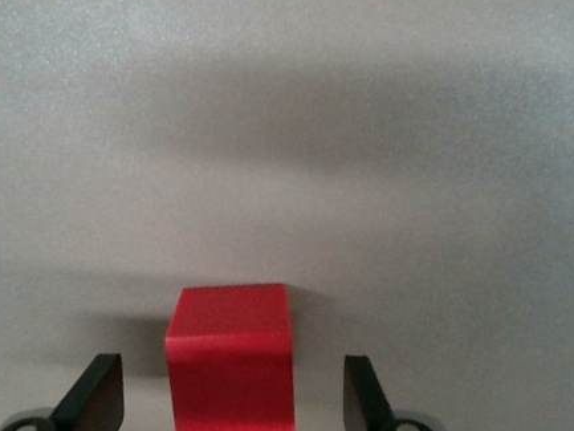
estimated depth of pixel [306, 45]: 0.153 metres
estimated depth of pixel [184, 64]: 0.153 metres
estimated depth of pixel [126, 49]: 0.152 metres
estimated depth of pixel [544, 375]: 0.185 metres
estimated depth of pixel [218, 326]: 0.144 metres
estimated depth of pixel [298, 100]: 0.157 metres
